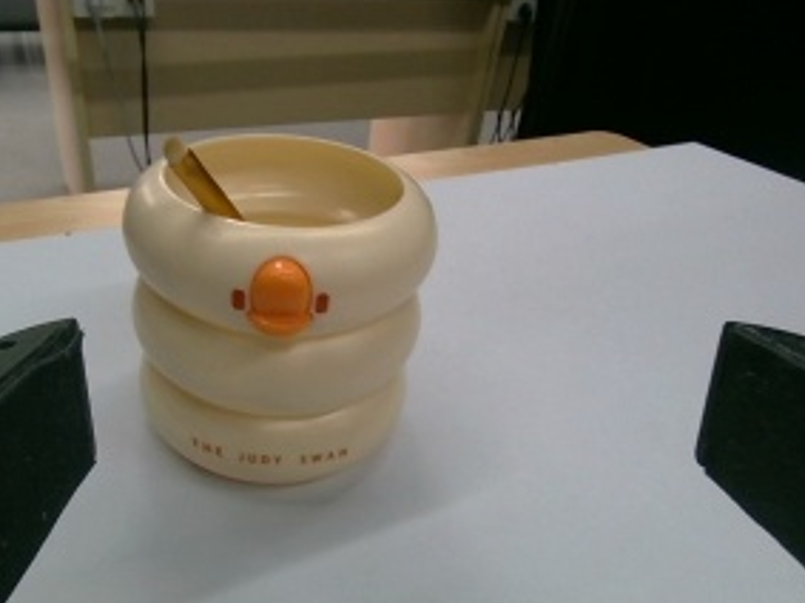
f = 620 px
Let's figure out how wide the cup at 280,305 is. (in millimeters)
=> 96
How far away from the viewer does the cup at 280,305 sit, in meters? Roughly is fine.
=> 0.17
